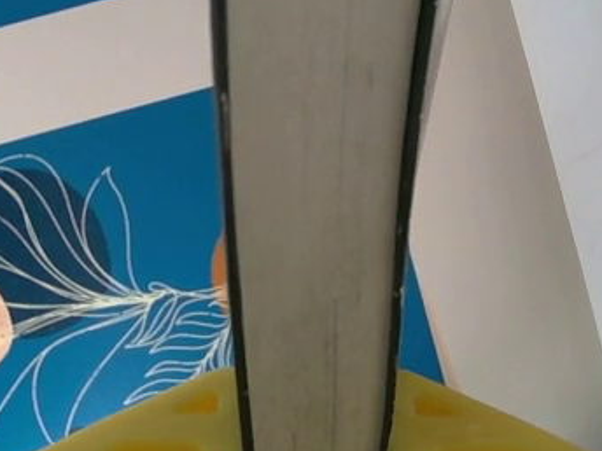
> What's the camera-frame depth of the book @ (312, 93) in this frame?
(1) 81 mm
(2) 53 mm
(2) 53 mm
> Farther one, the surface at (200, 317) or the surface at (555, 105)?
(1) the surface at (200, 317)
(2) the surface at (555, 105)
(1) the surface at (200, 317)
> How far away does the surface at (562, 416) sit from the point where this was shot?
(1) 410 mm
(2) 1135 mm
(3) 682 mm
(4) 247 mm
(3) 682 mm
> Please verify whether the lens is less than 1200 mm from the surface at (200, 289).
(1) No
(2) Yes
(2) Yes
